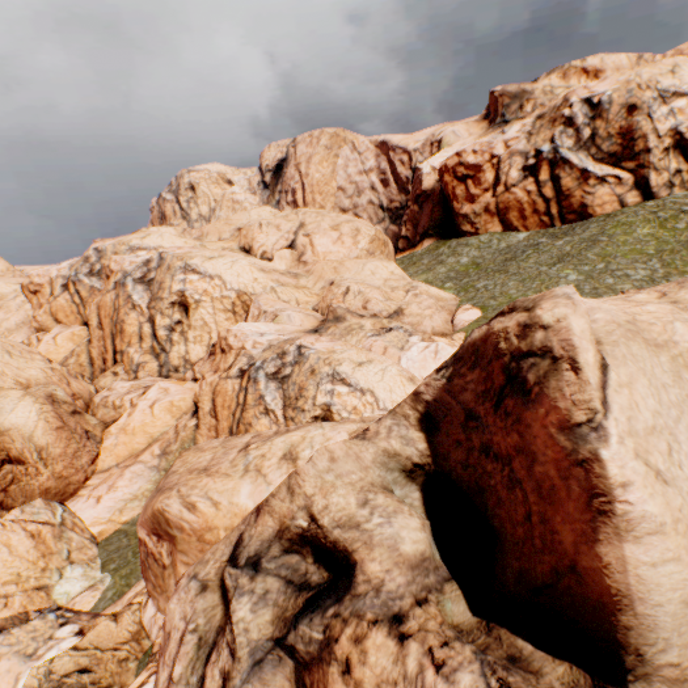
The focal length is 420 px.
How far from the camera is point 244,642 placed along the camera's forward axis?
13.5 ft

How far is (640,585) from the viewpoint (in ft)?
7.99

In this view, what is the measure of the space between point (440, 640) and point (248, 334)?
90.3 ft

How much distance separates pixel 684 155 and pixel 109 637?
60.1 metres

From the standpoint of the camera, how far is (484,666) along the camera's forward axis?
280 centimetres

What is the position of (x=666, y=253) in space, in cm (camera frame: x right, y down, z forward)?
(2796, -776, 3545)

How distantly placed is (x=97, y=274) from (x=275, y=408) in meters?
44.6

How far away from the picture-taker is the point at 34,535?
71.2ft

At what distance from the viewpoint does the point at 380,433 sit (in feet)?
15.8

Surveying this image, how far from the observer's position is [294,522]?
4395mm

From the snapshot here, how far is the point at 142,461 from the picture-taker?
91.5ft

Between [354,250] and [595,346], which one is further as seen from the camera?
[354,250]

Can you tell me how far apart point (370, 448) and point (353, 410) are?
18786mm

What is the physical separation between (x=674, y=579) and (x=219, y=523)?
238 inches

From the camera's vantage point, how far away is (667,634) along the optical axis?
2397 millimetres

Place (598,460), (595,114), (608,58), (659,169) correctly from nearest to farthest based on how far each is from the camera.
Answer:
(598,460) < (659,169) < (595,114) < (608,58)

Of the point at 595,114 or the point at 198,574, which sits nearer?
the point at 198,574

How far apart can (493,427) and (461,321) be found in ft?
109

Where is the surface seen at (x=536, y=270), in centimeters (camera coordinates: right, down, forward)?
(1883, -706, 4042)

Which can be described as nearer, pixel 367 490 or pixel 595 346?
pixel 595 346

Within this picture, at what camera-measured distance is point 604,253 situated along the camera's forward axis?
3827 centimetres

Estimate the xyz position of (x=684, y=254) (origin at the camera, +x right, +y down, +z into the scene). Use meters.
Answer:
(28.99, -7.51, 34.70)

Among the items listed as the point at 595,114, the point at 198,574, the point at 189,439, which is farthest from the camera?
the point at 595,114
